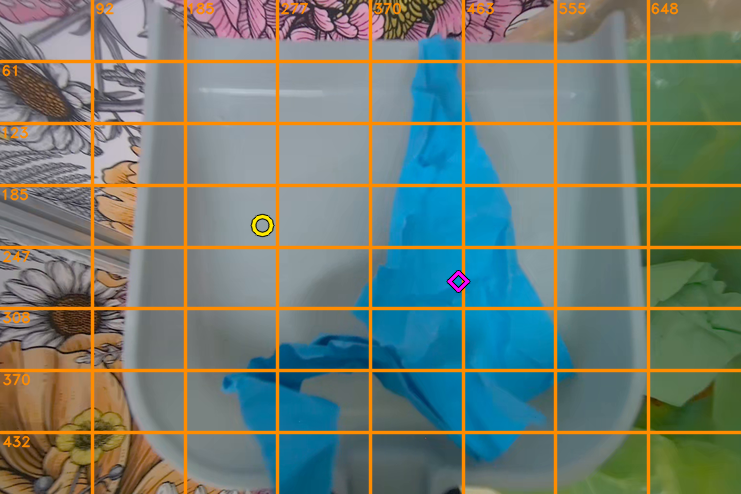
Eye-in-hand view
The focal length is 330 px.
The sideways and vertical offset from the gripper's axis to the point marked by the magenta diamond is 21 millimetres right and 45 millimetres up.
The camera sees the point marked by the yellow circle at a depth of 102 millimetres.
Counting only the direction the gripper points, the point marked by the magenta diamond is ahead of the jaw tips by 23 millimetres.
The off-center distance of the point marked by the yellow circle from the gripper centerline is 38 millimetres left.
